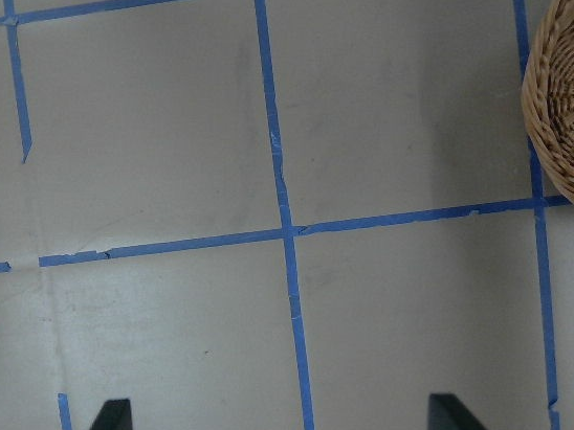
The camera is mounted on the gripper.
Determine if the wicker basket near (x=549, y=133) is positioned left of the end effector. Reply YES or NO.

NO

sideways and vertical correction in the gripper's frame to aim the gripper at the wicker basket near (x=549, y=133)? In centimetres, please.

right by 23.2 centimetres; up by 11.1 centimetres

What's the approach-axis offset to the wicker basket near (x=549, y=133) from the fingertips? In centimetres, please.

~23.9 centimetres

